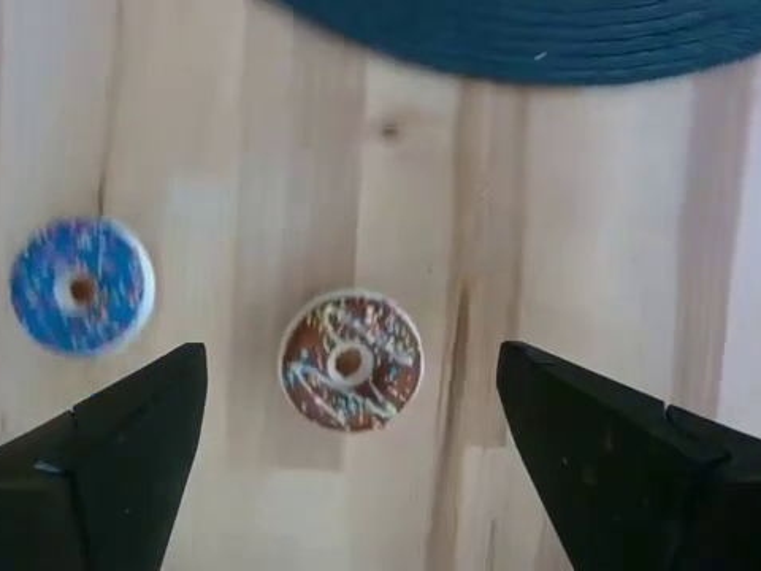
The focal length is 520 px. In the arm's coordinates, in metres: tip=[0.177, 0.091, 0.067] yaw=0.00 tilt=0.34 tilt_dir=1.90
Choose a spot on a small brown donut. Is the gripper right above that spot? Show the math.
Small brown donut: pixel (351, 360)
Going straight down, the gripper lands at: (370, 336)
Offset right in the picture ≈ -0.007 m
Offset up in the picture ≈ -0.010 m
Picture right, in the arm's axes = (cos(yaw), sin(yaw)) = (cos(0.00), sin(0.00)) = (1.000, 0.000)
Picture up, in the arm's axes = (-sin(yaw), cos(yaw)) = (0.000, 1.000)
Move = offset right × picture right + offset up × picture up = -0.007 × (1.000, 0.000) + (-0.010) × (0.000, 1.000) = (-0.007, -0.010) m
Goal = tip + move = (0.177, 0.091) + (-0.007, -0.010) = (0.170, 0.081) m
Distance to move = √((-0.007)² + (-0.010)²) = 0.012 m
Lined up (within 0.02 m)? 0.012 < 0.02, so yes
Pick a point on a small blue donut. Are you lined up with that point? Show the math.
Small blue donut: pixel (83, 286)
Going straight down, the gripper lands at: (370, 336)
Offset right in the picture ≈ -0.096 m
Offset up in the picture ≈ 0.016 m
Picture right, in the arm's axes = (cos(yaw), sin(yaw)) = (cos(0.00), sin(0.00)) = (1.000, 0.000)
Picture up, in the arm's axes = (-sin(yaw), cos(yaw)) = (0.000, 1.000)
Move = offset right × picture right + offset up × picture up = -0.096 × (1.000, 0.000) + 0.016 × (0.000, 1.000) = (-0.096, 0.016) m
Goal = tip + move = (0.177, 0.091) + (-0.096, 0.016) = (0.081, 0.107) m
Distance to move = √((-0.096)² + 0.016²) = 0.097 m
Lined up (within 0.02 m)? 0.097 ≥ 0.02, so no
